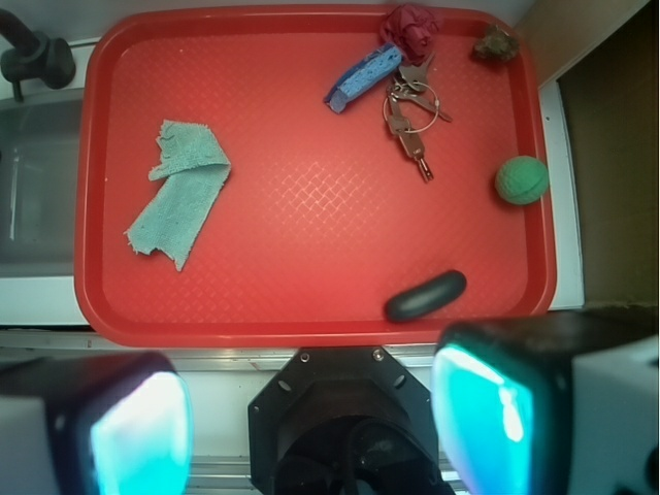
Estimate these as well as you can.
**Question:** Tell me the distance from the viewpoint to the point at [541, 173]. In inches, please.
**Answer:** 11.1 inches

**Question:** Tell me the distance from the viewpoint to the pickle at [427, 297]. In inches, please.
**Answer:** 11.1 inches

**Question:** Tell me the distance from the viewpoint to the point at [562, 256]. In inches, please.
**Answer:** 12.2 inches

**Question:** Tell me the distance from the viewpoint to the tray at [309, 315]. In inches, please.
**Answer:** 11.9 inches

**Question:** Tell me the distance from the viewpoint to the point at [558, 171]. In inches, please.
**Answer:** 12.4 inches

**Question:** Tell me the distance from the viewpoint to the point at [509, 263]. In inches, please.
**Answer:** 12.1 inches

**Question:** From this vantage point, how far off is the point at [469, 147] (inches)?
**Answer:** 12.4 inches

